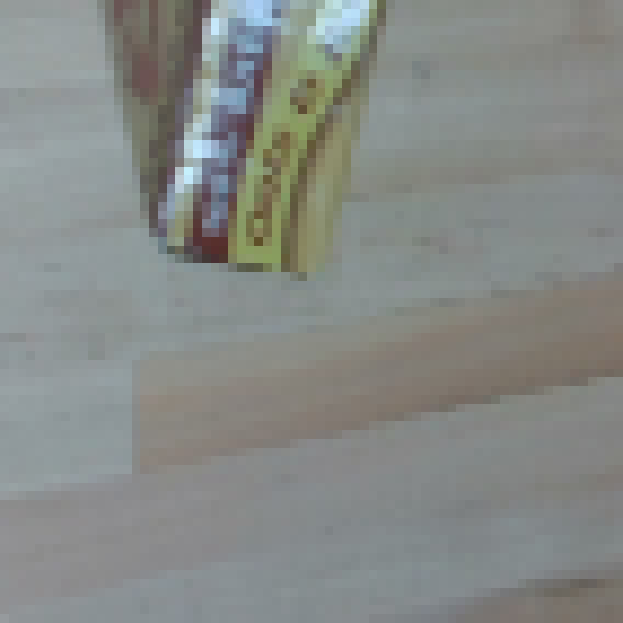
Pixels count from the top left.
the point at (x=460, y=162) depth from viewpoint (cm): 42.5
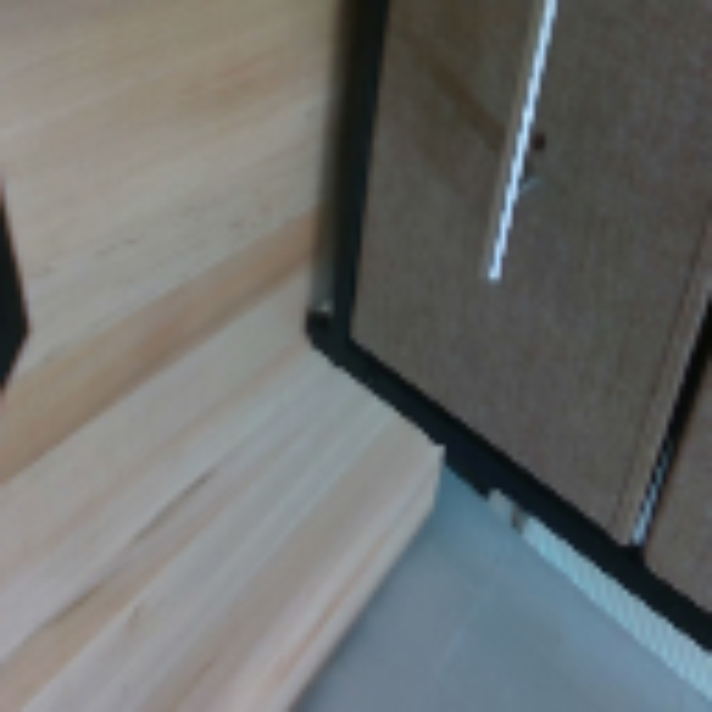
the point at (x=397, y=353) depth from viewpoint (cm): 44.0
